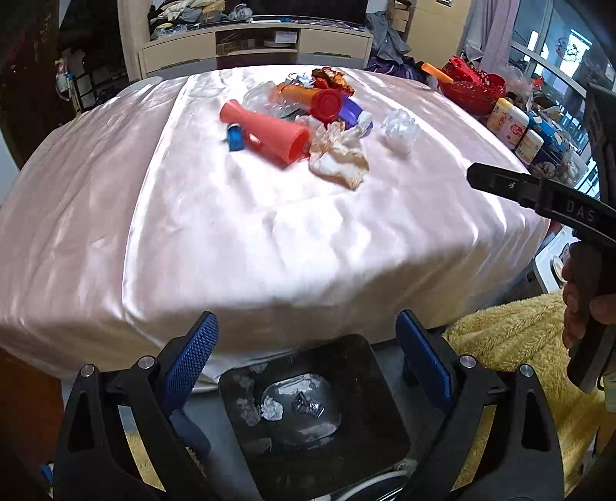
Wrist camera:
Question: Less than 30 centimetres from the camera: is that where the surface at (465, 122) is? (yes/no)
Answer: no

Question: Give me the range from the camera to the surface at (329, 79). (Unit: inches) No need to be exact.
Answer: 10 inches

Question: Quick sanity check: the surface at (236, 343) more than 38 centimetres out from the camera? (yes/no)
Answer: no

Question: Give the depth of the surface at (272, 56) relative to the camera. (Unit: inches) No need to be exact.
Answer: 46 inches

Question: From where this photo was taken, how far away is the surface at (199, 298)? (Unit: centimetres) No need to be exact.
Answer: 13 centimetres

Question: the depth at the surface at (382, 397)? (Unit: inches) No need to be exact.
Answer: 9 inches

